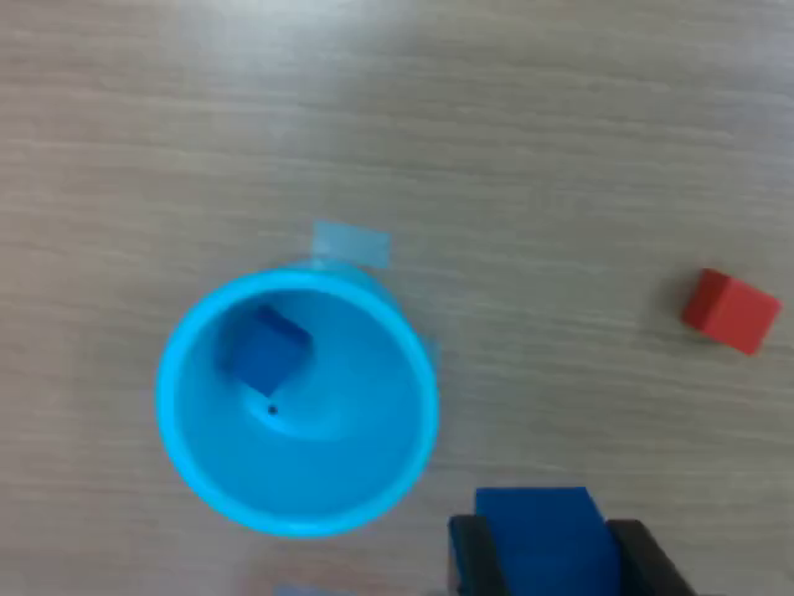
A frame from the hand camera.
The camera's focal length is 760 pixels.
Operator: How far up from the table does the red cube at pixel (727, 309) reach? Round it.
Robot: It's 3 cm tall.
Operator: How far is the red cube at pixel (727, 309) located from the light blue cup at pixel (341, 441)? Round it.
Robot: 17 cm or so.
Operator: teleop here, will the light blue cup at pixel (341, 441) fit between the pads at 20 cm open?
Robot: yes
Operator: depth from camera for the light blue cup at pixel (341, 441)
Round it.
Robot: Estimated at 33 cm.
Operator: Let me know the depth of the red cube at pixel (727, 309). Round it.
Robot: About 31 cm from the camera.
